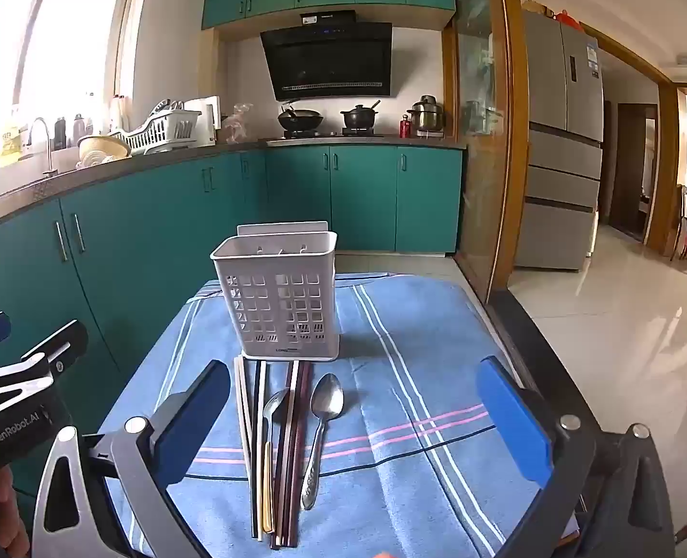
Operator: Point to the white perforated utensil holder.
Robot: (281, 296)
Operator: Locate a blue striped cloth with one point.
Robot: (406, 470)
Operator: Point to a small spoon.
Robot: (273, 407)
